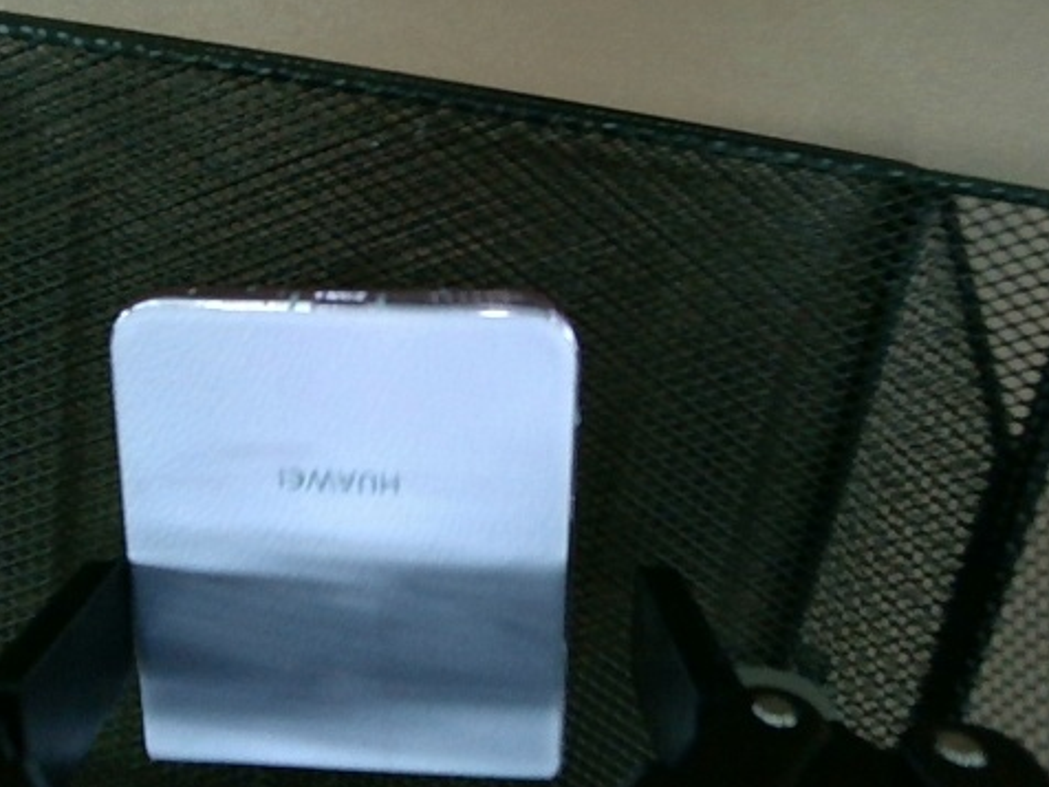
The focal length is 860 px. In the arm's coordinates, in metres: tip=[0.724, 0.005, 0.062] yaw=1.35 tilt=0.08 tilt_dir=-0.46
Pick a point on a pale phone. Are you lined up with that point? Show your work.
Pale phone: pixel (347, 538)
Where the gripper would land: (390, 587)
Offset right in the picture ≈ -0.004 m
Offset up in the picture ≈ 0.025 m
Picture right, in the arm's axes = (cos(yaw), sin(yaw)) = (cos(1.35), sin(1.35)) = (0.219, 0.976)
Picture up, in the arm's axes = (-sin(yaw), cos(yaw)) = (-0.976, 0.219)
Move = offset right × picture right + offset up × picture up = -0.004 × (0.219, 0.976) + 0.025 × (-0.976, 0.219) = (-0.025, 0.002) m
Target = tip + move = (0.724, 0.005) + (-0.025, 0.002) = (0.699, 0.007) m
Length of the move = √((-0.025)² + 0.002²) = 0.025 m
Lined up (within 0.02 m)? 0.025 ≥ 0.02, so no
